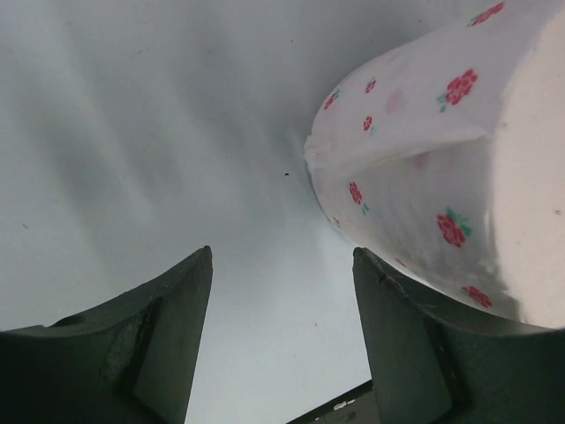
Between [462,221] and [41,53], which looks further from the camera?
[41,53]

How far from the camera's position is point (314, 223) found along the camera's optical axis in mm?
196

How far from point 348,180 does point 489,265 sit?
0.207 ft

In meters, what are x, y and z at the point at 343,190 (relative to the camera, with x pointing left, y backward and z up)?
(-0.024, -0.145, 0.010)

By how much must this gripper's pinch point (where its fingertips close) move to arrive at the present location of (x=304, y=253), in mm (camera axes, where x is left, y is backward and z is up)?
(-13, -49, -4)

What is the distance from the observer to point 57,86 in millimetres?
152

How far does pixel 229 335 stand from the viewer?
0.198 m

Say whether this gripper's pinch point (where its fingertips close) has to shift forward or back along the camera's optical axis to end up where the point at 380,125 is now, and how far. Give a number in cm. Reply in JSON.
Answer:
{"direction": "back", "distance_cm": 3.6}

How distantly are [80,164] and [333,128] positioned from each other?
118mm

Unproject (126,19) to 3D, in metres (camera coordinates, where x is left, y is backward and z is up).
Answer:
(0.071, -0.153, 0.087)

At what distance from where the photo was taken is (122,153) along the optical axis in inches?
6.47

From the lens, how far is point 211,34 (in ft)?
0.535

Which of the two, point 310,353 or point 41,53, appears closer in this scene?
point 41,53

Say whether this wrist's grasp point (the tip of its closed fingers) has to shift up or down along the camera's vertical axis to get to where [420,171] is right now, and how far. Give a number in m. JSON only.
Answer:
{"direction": "up", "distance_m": 0.030}

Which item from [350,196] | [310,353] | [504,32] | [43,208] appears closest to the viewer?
[504,32]

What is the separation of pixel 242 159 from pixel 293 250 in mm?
58

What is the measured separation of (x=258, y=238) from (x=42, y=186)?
10.6 cm

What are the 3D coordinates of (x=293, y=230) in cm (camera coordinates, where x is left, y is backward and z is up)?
(-0.4, -19.4, -0.9)

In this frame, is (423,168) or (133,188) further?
(133,188)

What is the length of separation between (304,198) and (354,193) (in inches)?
2.30

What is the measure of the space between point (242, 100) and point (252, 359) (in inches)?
5.77

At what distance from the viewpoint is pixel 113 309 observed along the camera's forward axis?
8.4 cm

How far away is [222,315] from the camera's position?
7.65 inches

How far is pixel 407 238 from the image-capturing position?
112 millimetres

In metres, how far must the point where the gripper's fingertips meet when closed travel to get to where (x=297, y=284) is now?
0.058

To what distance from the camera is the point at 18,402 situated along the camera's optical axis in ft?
0.154

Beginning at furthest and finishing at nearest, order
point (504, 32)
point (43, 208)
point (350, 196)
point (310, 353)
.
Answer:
point (310, 353) > point (43, 208) > point (350, 196) > point (504, 32)
